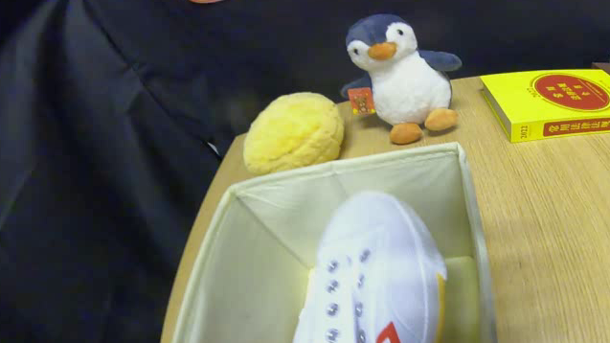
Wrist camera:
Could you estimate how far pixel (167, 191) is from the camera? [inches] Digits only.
37.4
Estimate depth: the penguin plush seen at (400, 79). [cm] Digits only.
43.5
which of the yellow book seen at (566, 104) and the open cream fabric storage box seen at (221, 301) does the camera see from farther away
yellow book
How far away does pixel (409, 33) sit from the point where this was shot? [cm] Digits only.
40.5
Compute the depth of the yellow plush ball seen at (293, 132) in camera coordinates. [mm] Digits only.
457
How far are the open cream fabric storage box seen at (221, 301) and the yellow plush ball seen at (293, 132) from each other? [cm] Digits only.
29.2
